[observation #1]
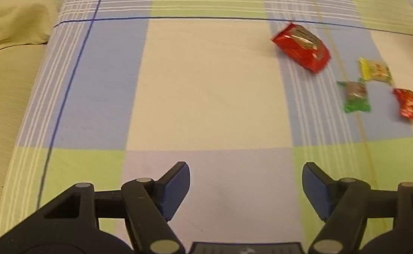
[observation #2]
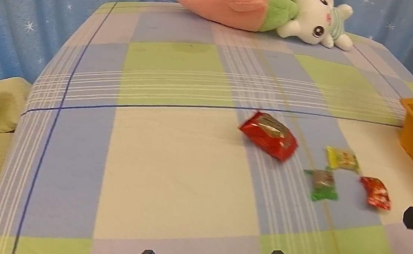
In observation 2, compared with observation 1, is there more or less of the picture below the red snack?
less

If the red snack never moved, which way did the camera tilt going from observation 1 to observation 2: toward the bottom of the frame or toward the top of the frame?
toward the top of the frame

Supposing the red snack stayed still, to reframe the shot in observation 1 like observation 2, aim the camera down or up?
up

